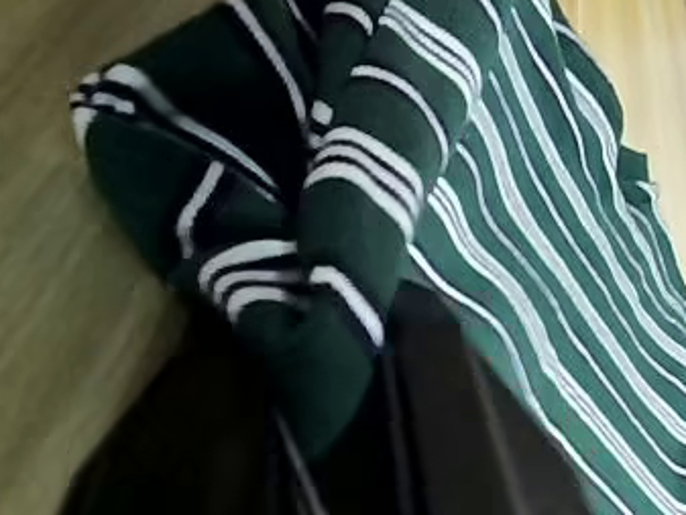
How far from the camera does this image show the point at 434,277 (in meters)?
0.134

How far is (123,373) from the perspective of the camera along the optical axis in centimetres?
7.7

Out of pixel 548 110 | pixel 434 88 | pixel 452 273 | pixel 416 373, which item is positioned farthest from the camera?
pixel 548 110

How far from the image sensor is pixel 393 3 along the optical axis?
105 millimetres

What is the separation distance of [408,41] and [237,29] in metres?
0.027

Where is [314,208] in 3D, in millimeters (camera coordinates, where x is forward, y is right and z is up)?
(80, -4, 6)

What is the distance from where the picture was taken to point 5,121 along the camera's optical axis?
2.96 inches

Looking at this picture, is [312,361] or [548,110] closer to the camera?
[312,361]

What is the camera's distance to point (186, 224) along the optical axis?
8.0cm

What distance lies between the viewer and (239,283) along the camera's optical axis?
0.252ft

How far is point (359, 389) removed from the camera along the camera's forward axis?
70mm

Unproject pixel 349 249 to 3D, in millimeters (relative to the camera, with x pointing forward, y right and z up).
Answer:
(76, 1, 1)

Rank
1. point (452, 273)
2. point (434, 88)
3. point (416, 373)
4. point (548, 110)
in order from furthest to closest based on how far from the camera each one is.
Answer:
point (548, 110) → point (452, 273) → point (434, 88) → point (416, 373)

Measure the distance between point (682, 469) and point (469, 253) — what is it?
0.154 m

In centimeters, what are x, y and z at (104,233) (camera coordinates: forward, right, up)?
(8.0, -3.1, 0.3)

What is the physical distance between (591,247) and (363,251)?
6.84 inches

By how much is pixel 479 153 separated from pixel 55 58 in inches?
4.51

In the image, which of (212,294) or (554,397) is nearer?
(212,294)

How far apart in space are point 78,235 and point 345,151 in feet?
0.120

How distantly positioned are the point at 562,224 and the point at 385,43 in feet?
0.429

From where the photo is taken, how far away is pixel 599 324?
8.52 inches

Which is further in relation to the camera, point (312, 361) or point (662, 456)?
point (662, 456)

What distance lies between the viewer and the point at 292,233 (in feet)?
0.268
